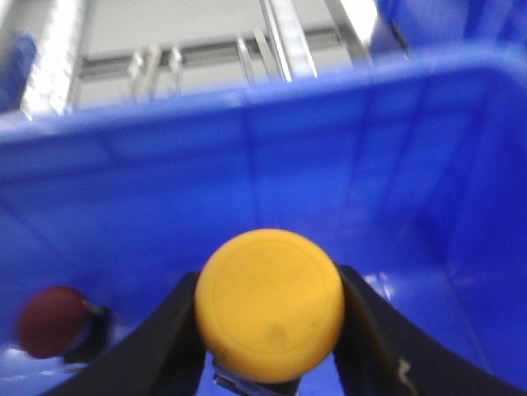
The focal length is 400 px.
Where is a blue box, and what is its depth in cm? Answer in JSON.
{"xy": [248, 157], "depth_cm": 23.2}
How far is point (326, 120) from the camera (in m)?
0.22
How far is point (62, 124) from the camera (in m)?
0.20
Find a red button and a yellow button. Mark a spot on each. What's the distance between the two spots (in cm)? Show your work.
Red button: pixel (49, 322), depth ≈ 22.6 cm
Yellow button: pixel (271, 289), depth ≈ 10.4 cm
Difference in the image plane ≈ 12.9 cm
Depth difference = 22.6 - 10.4 = 12.2 cm
Total distance = √(difference in the image plane² + depth difference²) = √(12.9² + 12.2²) = 17.8 cm
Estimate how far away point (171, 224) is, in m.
0.27
